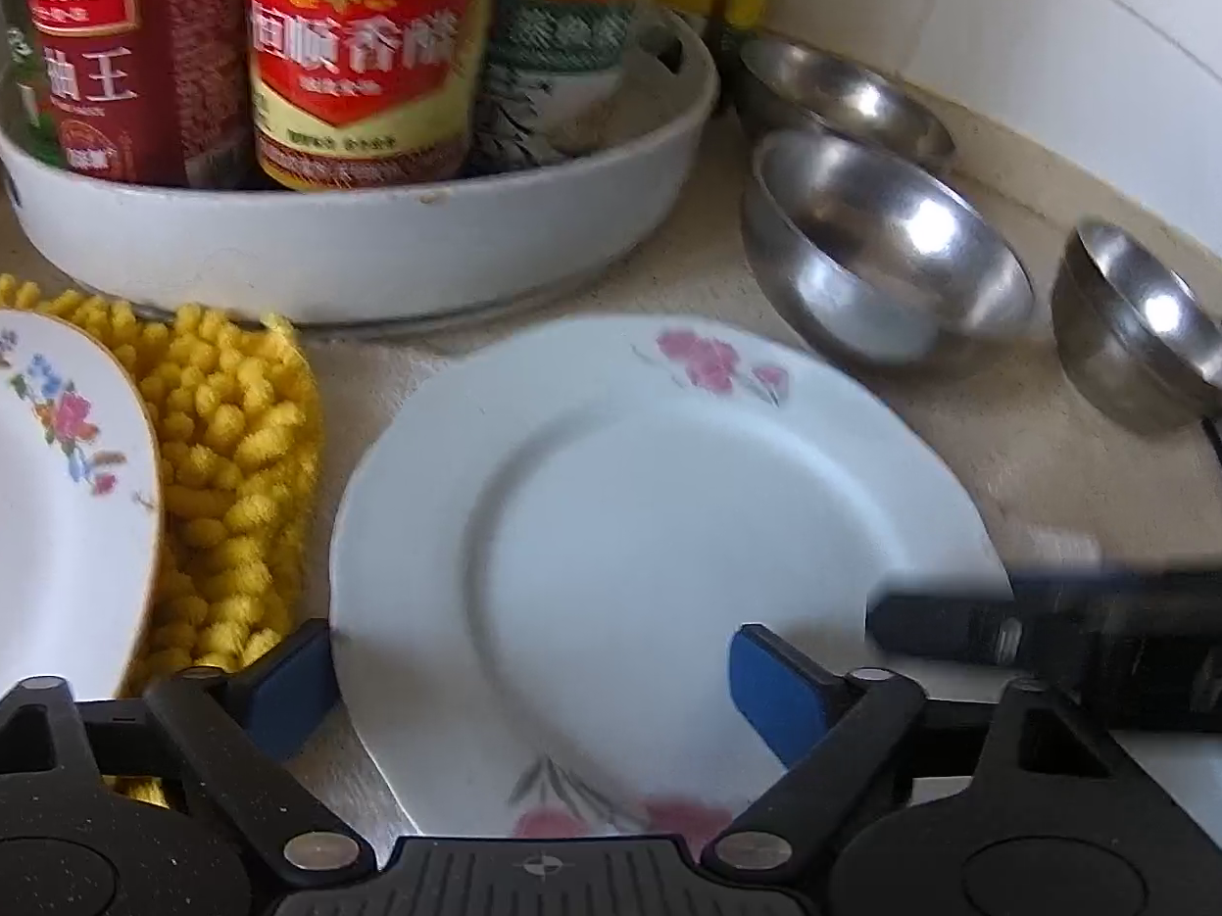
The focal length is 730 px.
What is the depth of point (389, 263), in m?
0.19
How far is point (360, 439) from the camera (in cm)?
18.9
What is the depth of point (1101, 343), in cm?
24.0
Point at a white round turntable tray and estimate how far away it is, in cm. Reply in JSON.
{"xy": [421, 252], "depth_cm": 18.6}
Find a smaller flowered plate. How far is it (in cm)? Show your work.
Pixel: (557, 539)
Endpoints: (442, 373), (737, 711)
Span in pixels = √((737 - 442)² + (711 - 373)²) = 449 px
True span ≈ 11.2 cm
Depth = focal length · true span / span in pixels = 730 · 11.2 / 449 = 18.2 cm
